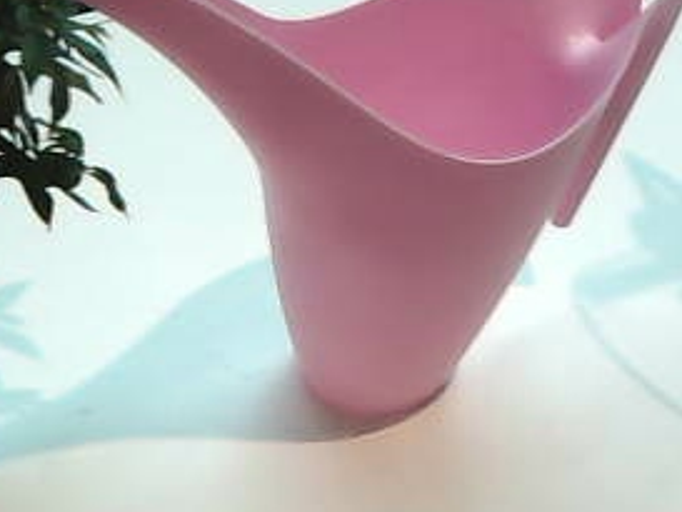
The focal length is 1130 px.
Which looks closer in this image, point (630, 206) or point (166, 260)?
point (166, 260)

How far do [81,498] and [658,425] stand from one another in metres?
0.30

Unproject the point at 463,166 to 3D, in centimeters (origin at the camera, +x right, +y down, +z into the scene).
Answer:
(4.5, -3.3, 43.9)

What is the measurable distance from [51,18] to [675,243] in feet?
1.54

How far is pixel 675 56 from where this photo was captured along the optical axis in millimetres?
876

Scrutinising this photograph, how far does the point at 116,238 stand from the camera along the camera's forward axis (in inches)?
26.34

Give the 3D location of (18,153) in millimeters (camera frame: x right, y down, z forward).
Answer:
(-119, -38, 417)

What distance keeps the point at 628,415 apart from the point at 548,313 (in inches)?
3.12

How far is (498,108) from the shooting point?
0.53 metres

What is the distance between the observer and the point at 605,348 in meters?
0.65

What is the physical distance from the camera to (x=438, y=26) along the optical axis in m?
0.52

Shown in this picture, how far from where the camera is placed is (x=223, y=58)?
15.33 inches

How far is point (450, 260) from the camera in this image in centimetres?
48.8

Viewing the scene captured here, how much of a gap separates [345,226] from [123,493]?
0.594 feet

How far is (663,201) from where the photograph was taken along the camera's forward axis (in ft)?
2.46

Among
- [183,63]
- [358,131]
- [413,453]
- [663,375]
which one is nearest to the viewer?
[183,63]

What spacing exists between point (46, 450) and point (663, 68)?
0.54 m

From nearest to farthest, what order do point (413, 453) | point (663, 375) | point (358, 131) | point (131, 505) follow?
point (358, 131), point (131, 505), point (413, 453), point (663, 375)

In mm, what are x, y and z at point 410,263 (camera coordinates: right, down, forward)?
(29, 3, 484)

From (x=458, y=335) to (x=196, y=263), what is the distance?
182mm

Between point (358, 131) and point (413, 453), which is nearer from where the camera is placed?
point (358, 131)

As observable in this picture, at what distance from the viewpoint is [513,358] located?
636mm
